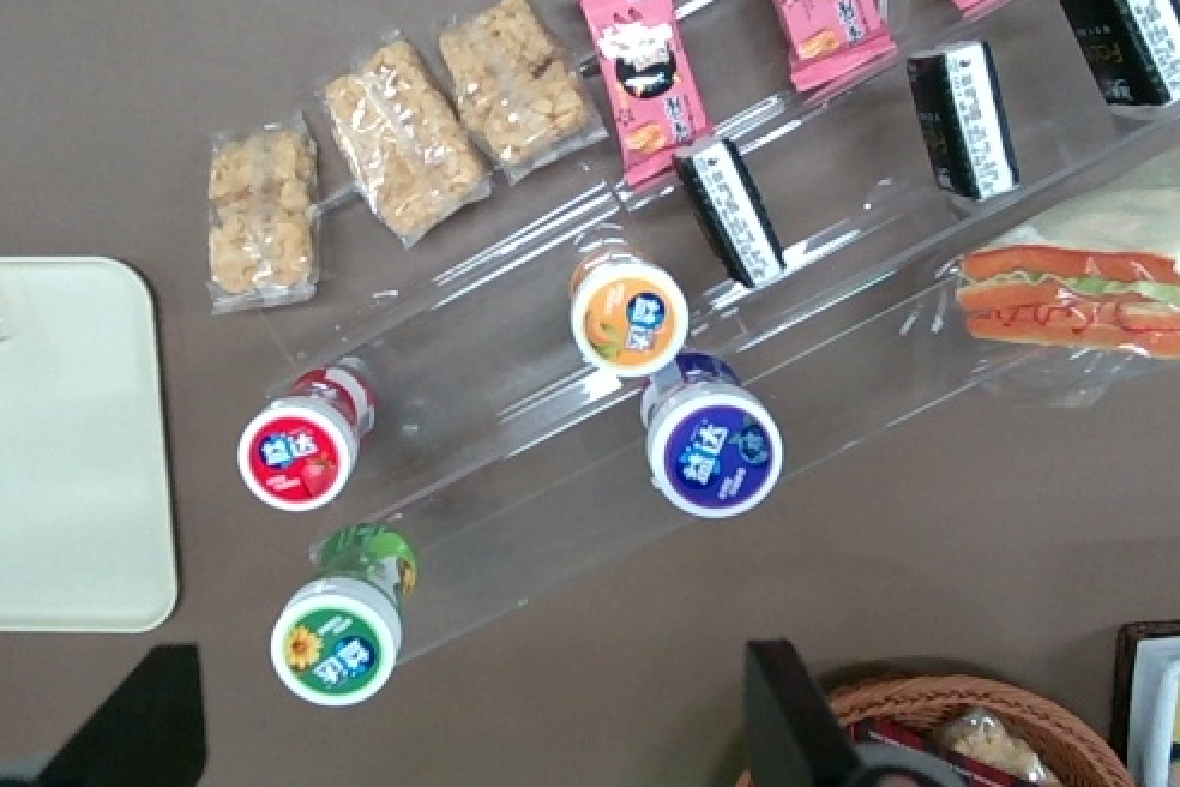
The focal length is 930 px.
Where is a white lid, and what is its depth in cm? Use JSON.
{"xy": [346, 656], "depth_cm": 40.4}
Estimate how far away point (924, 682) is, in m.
0.602
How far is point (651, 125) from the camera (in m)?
0.518
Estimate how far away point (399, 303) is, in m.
0.605
